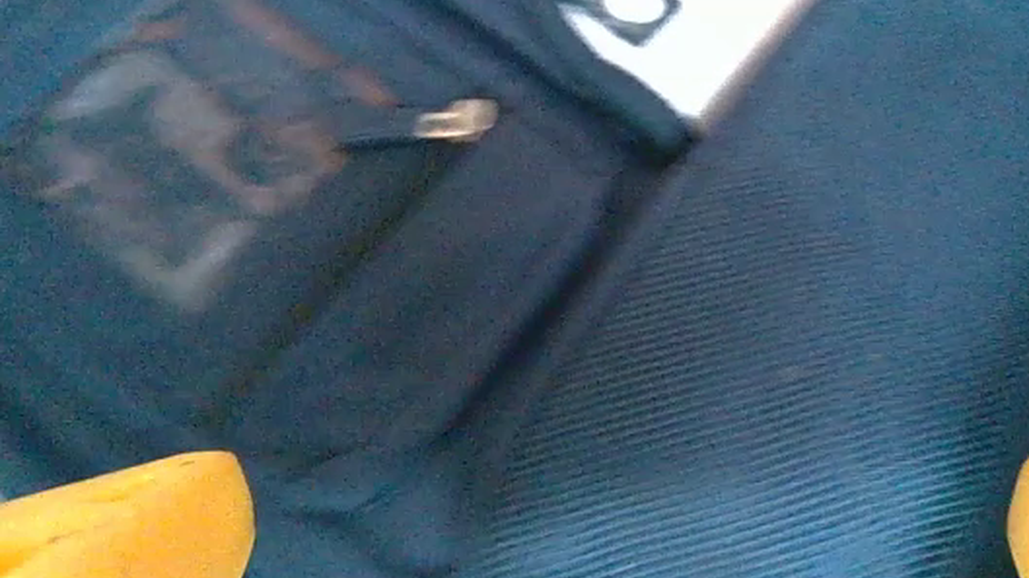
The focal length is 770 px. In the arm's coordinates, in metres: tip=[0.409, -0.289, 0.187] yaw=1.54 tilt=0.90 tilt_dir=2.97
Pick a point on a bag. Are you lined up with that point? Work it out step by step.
Bag: pixel (611, 351)
Going straight down, the gripper lands at: (564, 525)
Error right in the picture ≈ 0.011 m
Error up in the picture ≈ 0.039 m
Picture right, in the arm's axes = (cos(yaw), sin(yaw)) = (cos(1.54), sin(1.54)) = (0.031, 1.000)
Picture up, in the arm's axes = (-sin(yaw), cos(yaw)) = (-1.000, 0.031)
Move = error right × picture right + error up × picture up = 0.011 × (0.031, 1.000) + 0.039 × (-1.000, 0.031) = (-0.039, 0.012) m
New position = tip + move = (0.409, -0.289) + (-0.039, 0.012) = (0.370, -0.277) m
Distance to move = √((-0.039)² + 0.012²) = 0.041 m
Lined up (within 0.02 m)? 0.041 ≥ 0.02, so no
